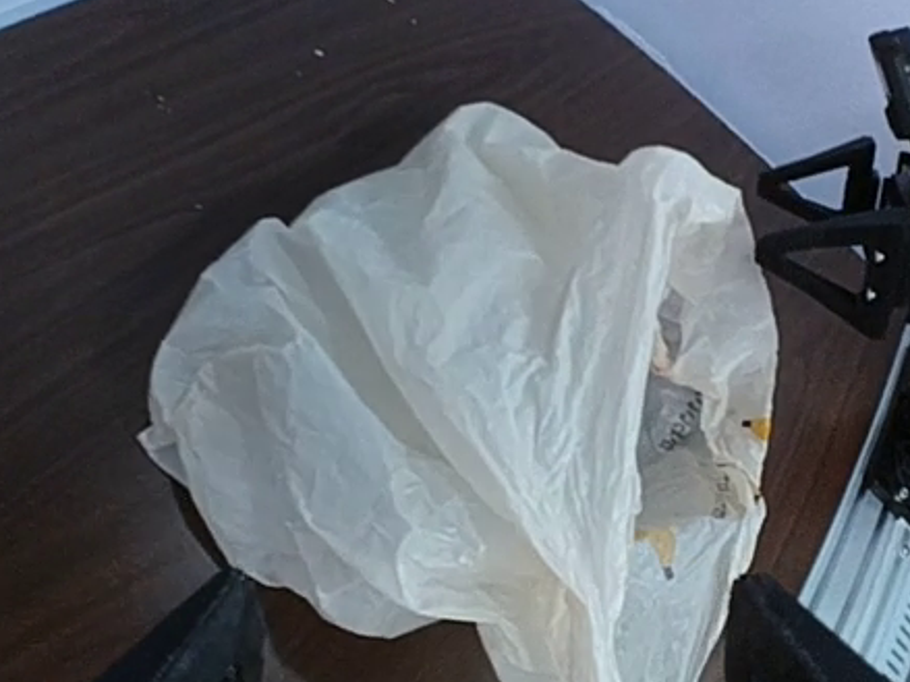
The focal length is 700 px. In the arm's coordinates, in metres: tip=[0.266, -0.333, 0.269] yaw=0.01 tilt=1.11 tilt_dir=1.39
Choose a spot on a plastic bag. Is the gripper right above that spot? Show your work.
Plastic bag: at (471, 392)
Where the gripper would land: (299, 670)
Error right in the picture ≈ 0.028 m
Error up in the picture ≈ 0.085 m
Picture right, in the arm's axes = (cos(yaw), sin(yaw)) = (cos(0.01), sin(0.01)) = (1.000, 0.010)
Picture up, in the arm's axes = (-sin(yaw), cos(yaw)) = (-0.010, 1.000)
Move = error right * picture right + error up * picture up = 0.028 * (1.000, 0.010) + 0.085 * (-0.010, 1.000) = (0.027, 0.085) m
Goal = tip + move = (0.266, -0.333) + (0.027, 0.085) = (0.293, -0.248) m
Length of the move = sqrt(0.027^2 + 0.085^2) = 0.089 m
Lined up (within 0.02 m)? 0.089 >= 0.02, so no
